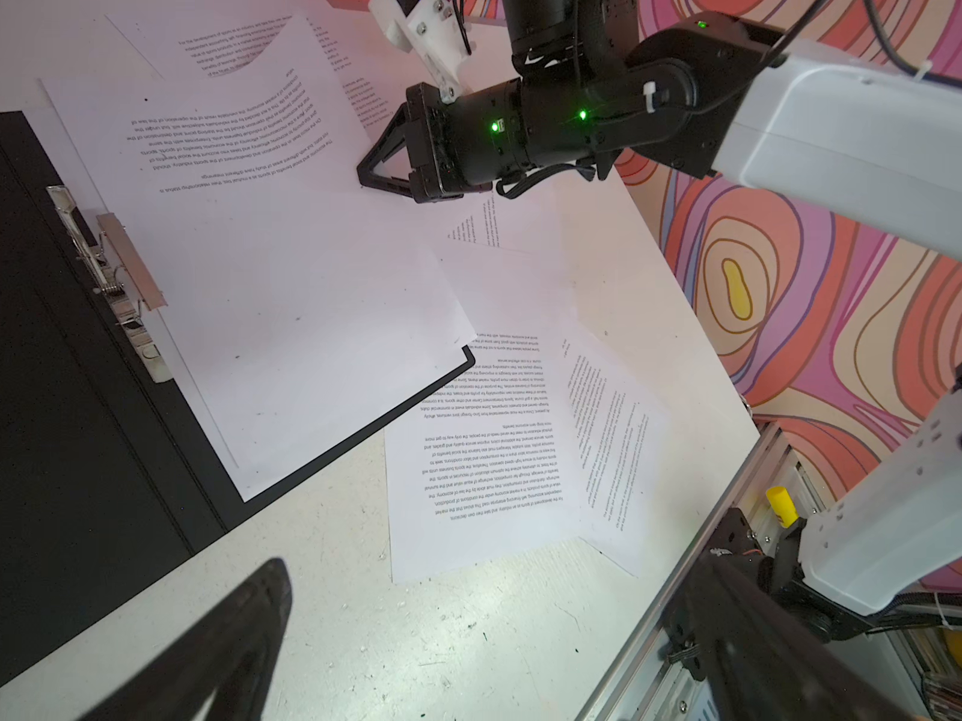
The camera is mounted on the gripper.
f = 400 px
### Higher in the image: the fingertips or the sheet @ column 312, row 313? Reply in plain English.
The sheet @ column 312, row 313 is higher in the image.

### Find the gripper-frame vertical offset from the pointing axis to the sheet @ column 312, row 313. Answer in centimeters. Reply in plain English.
The up/down offset of the sheet @ column 312, row 313 from the tool axis, in the gripper's frame, is 3.5 cm down.

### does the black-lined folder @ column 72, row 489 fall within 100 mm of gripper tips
No

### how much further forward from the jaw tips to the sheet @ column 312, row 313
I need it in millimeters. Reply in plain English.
Along the tool axis, the sheet @ column 312, row 313 sits beyond the tool tip by 254 mm.

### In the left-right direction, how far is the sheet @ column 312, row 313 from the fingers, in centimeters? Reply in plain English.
Measured sideways from the fingers, the position of the sheet @ column 312, row 313 is 14.1 cm to the left.

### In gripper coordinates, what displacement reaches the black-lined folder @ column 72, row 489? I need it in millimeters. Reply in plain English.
Measured from the fingertips in the gripper's frame, the black-lined folder @ column 72, row 489 lies 238 mm to the left, 83 mm down and 117 mm forward.

